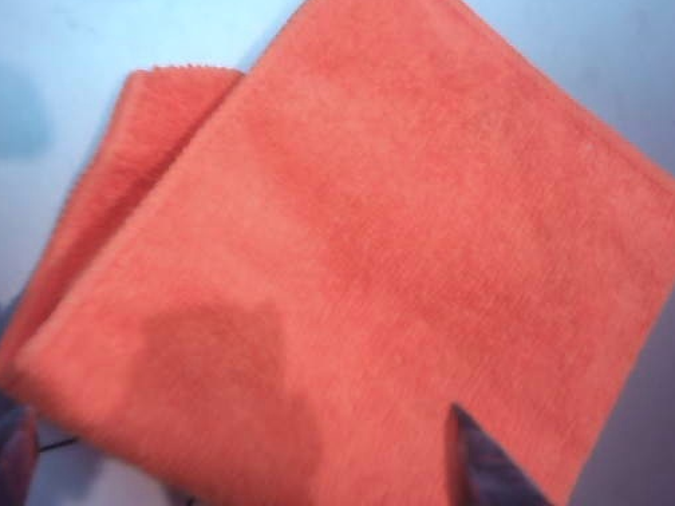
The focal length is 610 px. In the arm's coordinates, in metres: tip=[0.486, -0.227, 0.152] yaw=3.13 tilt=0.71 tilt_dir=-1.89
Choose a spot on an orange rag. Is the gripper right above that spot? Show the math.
Orange rag: at (389, 234)
Spot straight below the gripper: (197, 376)
Offset right in the image ≈ 0.054 m
Offset up in the image ≈ 0.038 m
Image right, in the arm's axes = (cos(yaw), sin(yaw)) = (cos(3.13), sin(3.13)) = (-1.000, 0.012)
Image up, in the arm's axes = (-sin(yaw), cos(yaw)) = (-0.012, -1.000)
Move = offset right * image right + offset up * image up = 0.054 * (-1.000, 0.012) + 0.038 * (-0.012, -1.000) = (-0.054, -0.037) m
Goal = tip + move = (0.486, -0.227) + (-0.054, -0.037) = (0.432, -0.264) m
Length of the move = sqrt((-0.054)^2 + (-0.037)^2) = 0.065 m
Lined up (within 0.02 m)? 0.065 >= 0.02, so no
